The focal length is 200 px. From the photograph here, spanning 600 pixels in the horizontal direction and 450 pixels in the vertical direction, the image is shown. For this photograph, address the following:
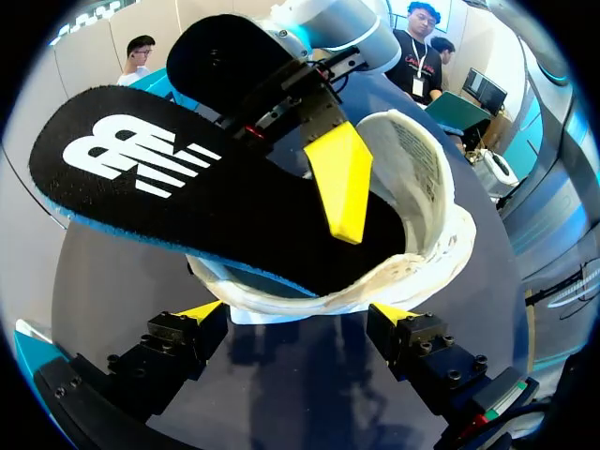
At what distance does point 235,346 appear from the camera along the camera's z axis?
0.531 feet

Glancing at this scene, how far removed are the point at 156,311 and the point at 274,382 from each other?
0.153 m

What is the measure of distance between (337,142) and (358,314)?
16.3 centimetres

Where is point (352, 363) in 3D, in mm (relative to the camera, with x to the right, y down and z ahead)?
(52, 128, 154)

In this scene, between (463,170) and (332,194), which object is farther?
(463,170)

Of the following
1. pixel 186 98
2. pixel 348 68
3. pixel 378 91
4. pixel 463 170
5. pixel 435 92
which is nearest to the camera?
pixel 348 68

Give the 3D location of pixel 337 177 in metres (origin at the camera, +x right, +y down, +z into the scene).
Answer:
(0.016, -0.021, 0.076)

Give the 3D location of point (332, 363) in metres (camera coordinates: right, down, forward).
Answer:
(0.032, 0.127, 0.155)

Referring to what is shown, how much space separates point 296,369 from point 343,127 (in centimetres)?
19.4

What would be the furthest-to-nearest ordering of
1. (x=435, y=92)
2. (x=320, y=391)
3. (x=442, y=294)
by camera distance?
1. (x=435, y=92)
2. (x=442, y=294)
3. (x=320, y=391)

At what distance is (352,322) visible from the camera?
17.4 centimetres

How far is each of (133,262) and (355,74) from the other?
824 mm

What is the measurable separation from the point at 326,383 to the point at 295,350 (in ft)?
0.154

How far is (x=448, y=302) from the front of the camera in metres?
0.176

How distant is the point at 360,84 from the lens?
1.560 feet

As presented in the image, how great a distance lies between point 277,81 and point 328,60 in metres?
0.034

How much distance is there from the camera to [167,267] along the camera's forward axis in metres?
0.200

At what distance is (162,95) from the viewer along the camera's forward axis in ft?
0.815

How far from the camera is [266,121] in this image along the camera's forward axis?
111 mm

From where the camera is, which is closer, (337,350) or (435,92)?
(337,350)

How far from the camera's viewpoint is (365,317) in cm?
17.7

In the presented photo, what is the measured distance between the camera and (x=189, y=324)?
0.207 feet

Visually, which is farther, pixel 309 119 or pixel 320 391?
pixel 320 391
